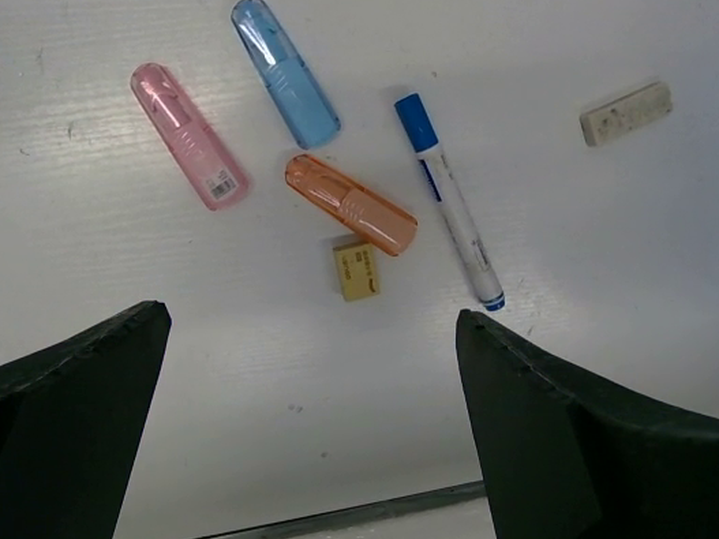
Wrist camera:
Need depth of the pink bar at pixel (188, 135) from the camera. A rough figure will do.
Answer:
28 centimetres.
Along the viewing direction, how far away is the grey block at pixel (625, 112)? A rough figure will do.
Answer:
33 centimetres.
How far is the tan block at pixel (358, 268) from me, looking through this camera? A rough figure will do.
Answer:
32 centimetres.
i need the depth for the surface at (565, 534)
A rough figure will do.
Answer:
8 centimetres.
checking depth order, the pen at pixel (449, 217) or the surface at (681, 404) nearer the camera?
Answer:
The pen at pixel (449, 217).
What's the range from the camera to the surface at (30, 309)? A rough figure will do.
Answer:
30 centimetres.
